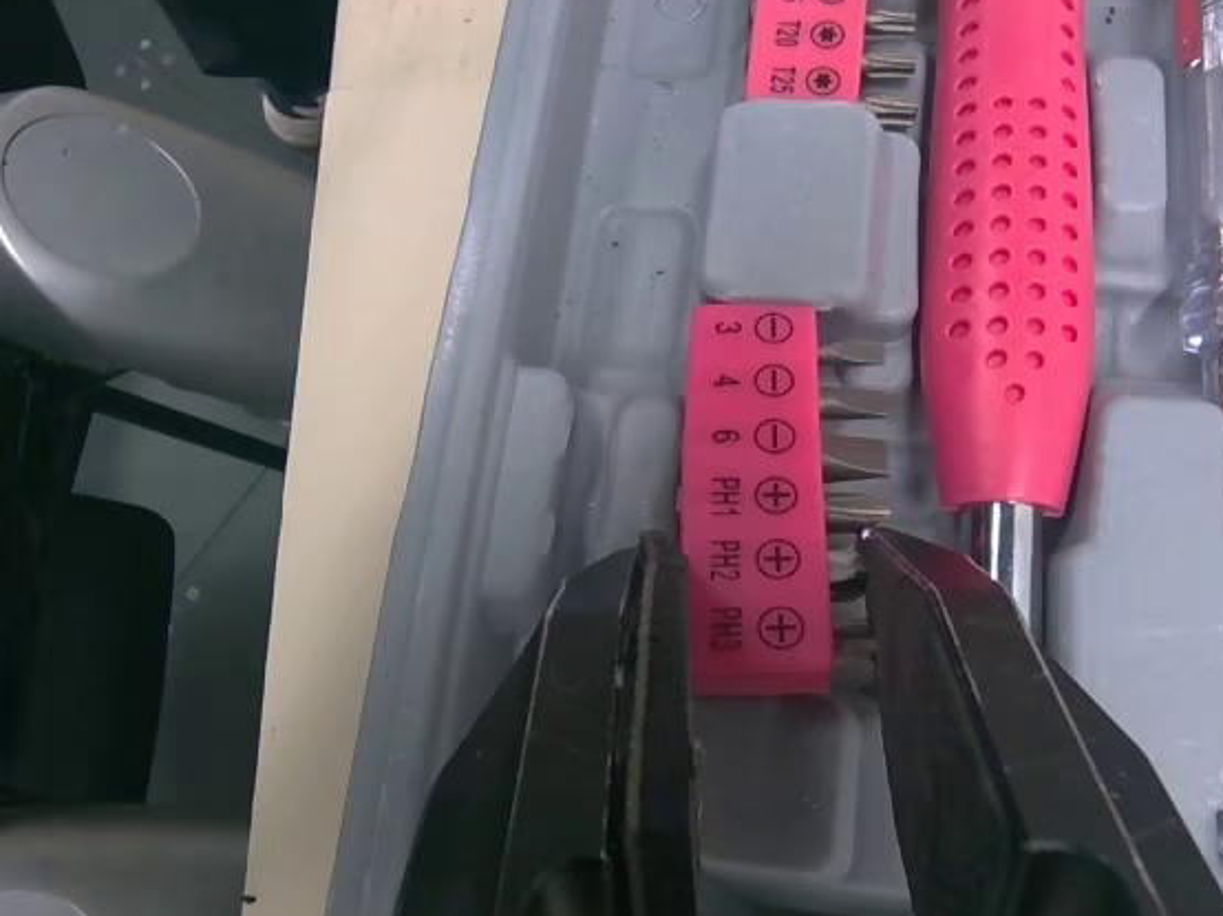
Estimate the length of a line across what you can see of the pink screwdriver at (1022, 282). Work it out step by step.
Real size: about 2.0 cm
Opposite edges: (926, 282), (1091, 282)
Apparent size = 1091 - 926 = 165 px
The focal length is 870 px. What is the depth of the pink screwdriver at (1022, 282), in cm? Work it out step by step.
Distance from the camera = focal length * real size / apparent size = 870 * 2.0 / 165 = 10.5 cm
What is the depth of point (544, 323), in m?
0.120
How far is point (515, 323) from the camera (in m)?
0.115
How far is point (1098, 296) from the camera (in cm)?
11.5
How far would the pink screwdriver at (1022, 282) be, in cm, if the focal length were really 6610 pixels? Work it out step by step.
Distance from the camera = focal length * real size / apparent size = 6610 * 2.0 / 165 = 80.1 cm
